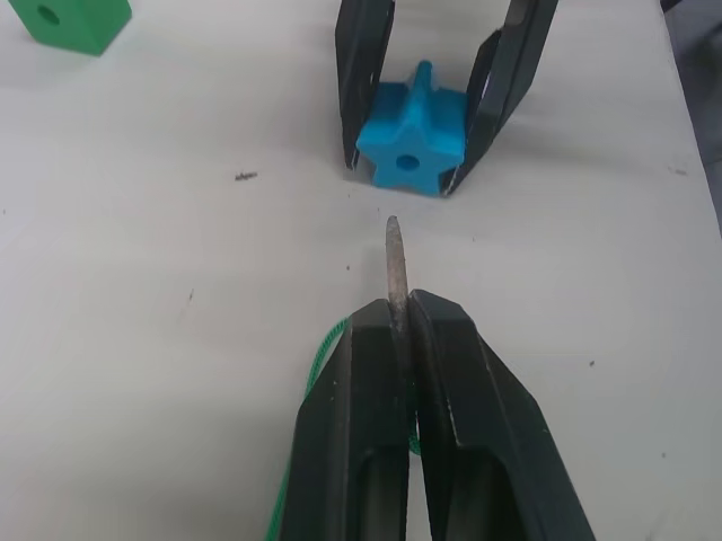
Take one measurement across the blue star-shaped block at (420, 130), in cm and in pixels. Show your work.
Real span ~ 3.0 cm
Edge pixels: (371, 111), (464, 148)
Span in the image = sqrt((464 - 371)**2 + (148 - 111)**2) = 100 px
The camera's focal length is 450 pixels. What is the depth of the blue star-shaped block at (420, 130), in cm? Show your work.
Depth = focal length * real span / span in the image = 450 * 3.0 / 100 = 13.5 cm
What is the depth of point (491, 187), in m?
0.143
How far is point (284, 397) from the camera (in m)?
0.107
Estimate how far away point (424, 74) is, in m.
0.134
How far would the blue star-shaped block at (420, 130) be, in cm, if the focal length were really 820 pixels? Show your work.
Depth = focal length * real span / span in the image = 820 * 3.0 / 100 = 24.6 cm
